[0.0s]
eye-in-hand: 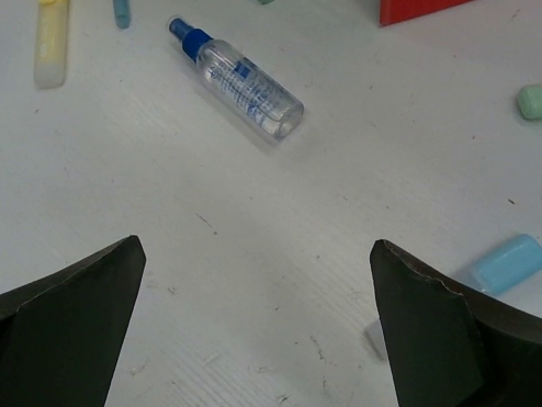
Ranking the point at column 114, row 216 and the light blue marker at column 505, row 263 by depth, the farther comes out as the point at column 114, row 216.
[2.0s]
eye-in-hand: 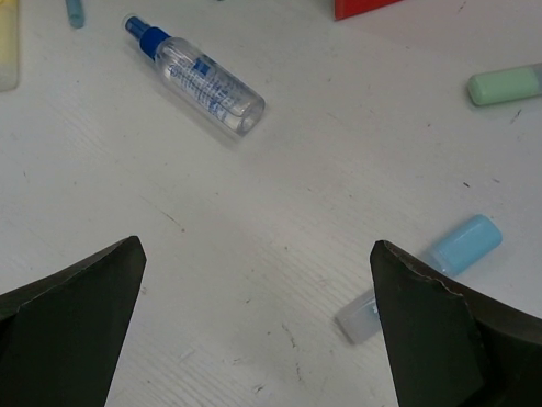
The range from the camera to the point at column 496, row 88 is 304 millimetres.
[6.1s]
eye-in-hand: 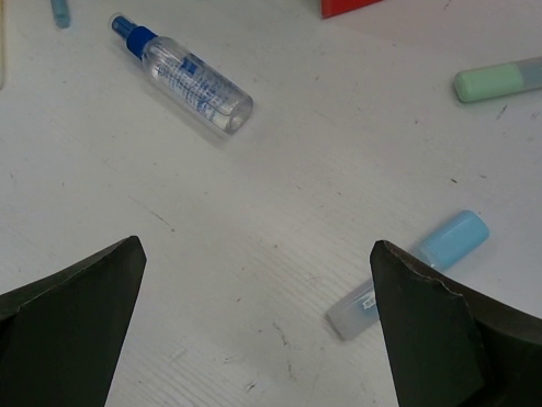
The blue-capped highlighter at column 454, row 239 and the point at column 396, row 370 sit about 175 millimetres from each other.
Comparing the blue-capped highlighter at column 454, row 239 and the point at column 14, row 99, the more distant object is the point at column 14, row 99.
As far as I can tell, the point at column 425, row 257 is 275 millimetres from the camera.
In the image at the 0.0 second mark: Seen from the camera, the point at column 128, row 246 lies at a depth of 140 millimetres.
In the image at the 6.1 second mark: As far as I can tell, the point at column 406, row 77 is 330 millimetres from the camera.
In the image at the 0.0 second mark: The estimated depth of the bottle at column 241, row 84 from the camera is 308 millimetres.
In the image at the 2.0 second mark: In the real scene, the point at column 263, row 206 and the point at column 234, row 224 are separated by 24 millimetres, point to point.
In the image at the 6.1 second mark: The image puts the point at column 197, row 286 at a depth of 288 millimetres.
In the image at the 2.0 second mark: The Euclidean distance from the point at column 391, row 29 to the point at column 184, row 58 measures 165 millimetres.
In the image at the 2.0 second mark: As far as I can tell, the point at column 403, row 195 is 300 millimetres from the camera.
